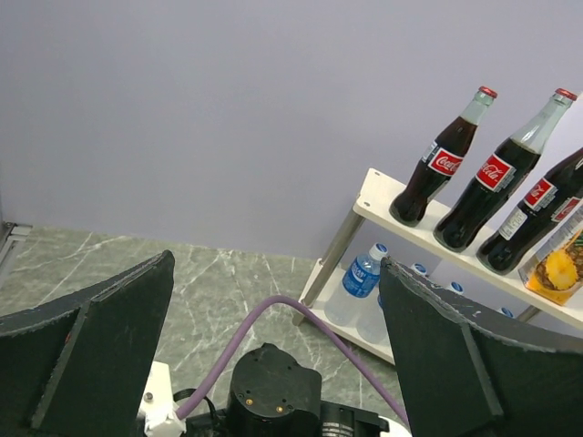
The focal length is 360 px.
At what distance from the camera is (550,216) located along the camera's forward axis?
0.540 metres

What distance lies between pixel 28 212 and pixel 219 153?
430mm

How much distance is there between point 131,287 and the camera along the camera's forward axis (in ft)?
0.361

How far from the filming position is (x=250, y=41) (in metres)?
0.652

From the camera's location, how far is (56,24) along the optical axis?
575 millimetres

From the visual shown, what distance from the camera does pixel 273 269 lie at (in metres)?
0.936

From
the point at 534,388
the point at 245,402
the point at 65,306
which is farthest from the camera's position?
the point at 245,402

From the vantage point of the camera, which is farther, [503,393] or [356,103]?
[356,103]

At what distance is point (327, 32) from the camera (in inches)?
26.38

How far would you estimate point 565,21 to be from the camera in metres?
0.753

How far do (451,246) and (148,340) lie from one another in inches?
23.31

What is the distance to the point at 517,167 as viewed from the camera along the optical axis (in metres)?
0.523

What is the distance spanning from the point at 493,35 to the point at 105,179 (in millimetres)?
873

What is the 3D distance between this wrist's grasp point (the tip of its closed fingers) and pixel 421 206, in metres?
0.517

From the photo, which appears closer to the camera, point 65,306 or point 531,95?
point 65,306

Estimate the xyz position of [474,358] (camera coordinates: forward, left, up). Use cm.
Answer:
(7.3, -3.8, -2.8)

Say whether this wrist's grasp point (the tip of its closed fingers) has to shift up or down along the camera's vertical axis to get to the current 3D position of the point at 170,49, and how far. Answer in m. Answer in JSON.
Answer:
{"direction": "up", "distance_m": 0.324}

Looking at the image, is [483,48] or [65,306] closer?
[65,306]

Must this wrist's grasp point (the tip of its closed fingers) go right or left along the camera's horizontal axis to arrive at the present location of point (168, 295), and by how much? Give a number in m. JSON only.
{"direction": "left", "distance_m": 0.043}

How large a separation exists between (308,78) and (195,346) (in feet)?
1.883

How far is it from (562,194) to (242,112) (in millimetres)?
572

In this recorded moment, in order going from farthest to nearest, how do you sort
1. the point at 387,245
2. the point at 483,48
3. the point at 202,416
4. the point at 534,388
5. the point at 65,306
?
the point at 387,245 → the point at 483,48 → the point at 202,416 → the point at 65,306 → the point at 534,388

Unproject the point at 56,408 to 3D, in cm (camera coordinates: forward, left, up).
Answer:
(7.6, 5.0, -4.0)

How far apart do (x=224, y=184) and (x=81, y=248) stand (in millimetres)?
339

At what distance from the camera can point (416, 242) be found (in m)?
0.619

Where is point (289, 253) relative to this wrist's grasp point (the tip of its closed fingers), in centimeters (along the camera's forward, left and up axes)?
(84.9, -0.3, -7.4)

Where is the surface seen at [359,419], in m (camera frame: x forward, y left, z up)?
(0.321, -0.063, -0.180)
